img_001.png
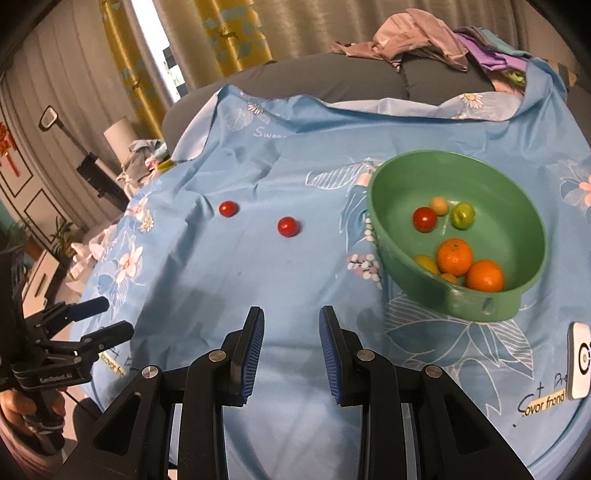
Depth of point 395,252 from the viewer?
159 mm
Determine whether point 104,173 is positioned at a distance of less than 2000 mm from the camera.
yes
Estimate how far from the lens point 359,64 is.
451 mm
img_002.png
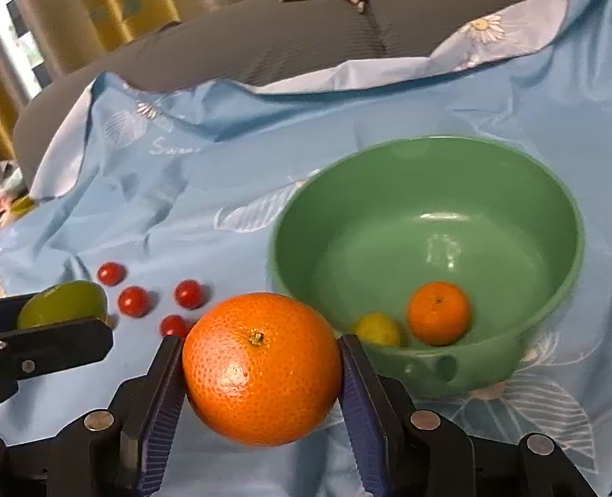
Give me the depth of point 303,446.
205 mm
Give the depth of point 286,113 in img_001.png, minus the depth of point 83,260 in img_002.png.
80 mm
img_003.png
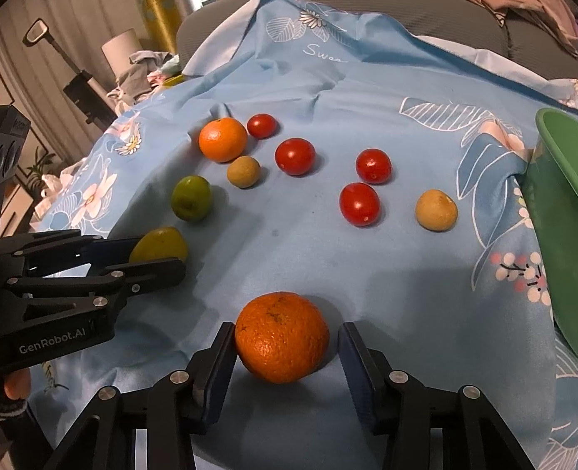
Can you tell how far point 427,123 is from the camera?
199 mm
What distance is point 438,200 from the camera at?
135 mm
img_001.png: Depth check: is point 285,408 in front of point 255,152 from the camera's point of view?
yes
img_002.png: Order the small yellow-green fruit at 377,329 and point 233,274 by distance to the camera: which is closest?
the small yellow-green fruit at 377,329
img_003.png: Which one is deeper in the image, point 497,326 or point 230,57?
point 230,57
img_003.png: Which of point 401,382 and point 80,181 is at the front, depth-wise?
point 401,382
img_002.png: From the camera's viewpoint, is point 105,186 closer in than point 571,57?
no
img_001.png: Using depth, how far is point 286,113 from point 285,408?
574 mm
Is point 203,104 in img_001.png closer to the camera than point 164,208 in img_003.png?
no
